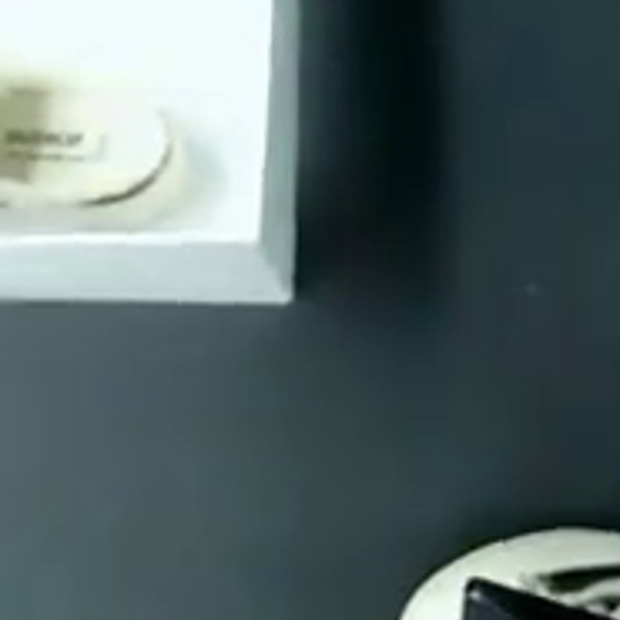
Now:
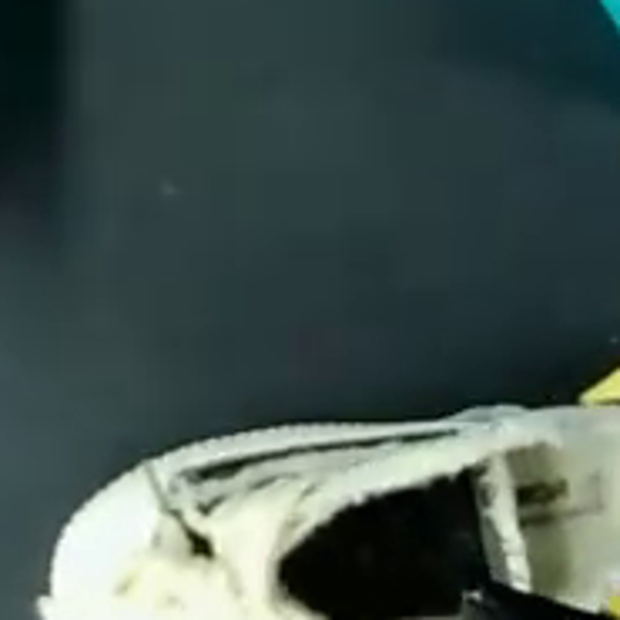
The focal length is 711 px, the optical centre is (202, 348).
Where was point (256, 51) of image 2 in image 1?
[618, 164]
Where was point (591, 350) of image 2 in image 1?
out of view
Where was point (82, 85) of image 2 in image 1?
[458, 153]
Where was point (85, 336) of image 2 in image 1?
[444, 419]
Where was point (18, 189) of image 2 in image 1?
[391, 254]
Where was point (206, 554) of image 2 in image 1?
out of view
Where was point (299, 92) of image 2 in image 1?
out of view
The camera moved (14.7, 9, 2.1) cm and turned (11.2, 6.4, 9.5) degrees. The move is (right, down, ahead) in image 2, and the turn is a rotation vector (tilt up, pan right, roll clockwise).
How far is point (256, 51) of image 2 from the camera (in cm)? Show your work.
Match in image 1: (618, 164)
Lens distortion: too large to triangulate
Depth ~ 35.1 cm
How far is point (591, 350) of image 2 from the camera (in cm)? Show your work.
Match in image 1: out of view, so can't triangulate
Depth ~ 29.2 cm
